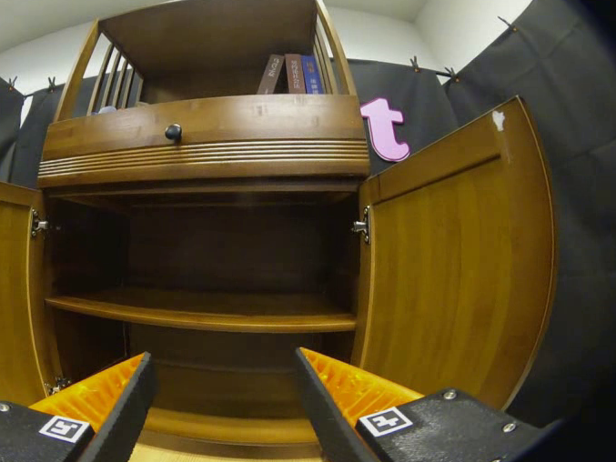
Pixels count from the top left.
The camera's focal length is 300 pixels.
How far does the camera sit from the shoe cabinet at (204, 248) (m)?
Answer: 0.781 meters
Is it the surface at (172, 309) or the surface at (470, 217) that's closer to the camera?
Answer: The surface at (470, 217)
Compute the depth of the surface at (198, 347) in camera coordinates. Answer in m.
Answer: 0.758 meters
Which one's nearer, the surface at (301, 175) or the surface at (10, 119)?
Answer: The surface at (301, 175)
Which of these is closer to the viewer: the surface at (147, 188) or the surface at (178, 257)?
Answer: The surface at (147, 188)
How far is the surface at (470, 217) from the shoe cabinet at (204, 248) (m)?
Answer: 0.713 meters
